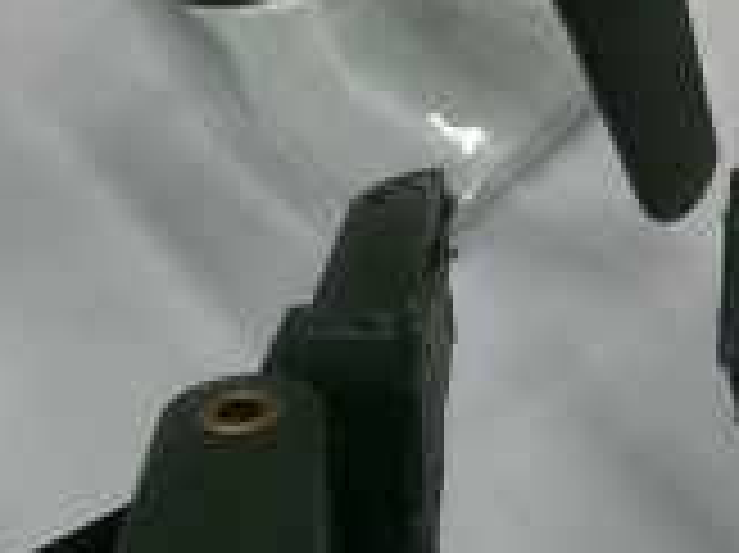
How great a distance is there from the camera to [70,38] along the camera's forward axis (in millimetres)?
237

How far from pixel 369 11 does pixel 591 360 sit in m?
0.096

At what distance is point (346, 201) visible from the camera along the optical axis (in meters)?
0.186

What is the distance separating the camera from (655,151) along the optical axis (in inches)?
5.00

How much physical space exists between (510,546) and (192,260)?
0.082m

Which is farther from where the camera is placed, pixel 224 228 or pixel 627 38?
pixel 224 228

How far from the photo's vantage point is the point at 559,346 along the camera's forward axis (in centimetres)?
15.7

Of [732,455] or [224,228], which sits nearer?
[732,455]

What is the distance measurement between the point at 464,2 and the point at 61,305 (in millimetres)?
99

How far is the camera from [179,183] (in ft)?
0.665

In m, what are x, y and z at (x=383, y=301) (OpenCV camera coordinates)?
(0.001, 0.002, 0.079)

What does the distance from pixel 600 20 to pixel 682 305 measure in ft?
0.199

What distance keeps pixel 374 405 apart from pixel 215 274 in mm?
116

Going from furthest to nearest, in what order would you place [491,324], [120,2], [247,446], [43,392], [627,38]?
[120,2], [43,392], [491,324], [627,38], [247,446]

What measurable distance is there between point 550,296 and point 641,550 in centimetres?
4.4

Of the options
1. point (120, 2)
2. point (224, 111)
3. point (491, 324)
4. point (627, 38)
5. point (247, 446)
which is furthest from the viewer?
point (120, 2)

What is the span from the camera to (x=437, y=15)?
0.203m

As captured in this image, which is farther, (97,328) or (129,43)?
(129,43)

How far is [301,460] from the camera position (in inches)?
2.65

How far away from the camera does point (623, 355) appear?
0.153 m

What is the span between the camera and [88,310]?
19.4cm

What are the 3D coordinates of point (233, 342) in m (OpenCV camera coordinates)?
(-0.023, 0.011, 0.179)

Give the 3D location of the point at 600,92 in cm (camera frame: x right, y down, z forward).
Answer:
(2.8, -2.2, 11.7)
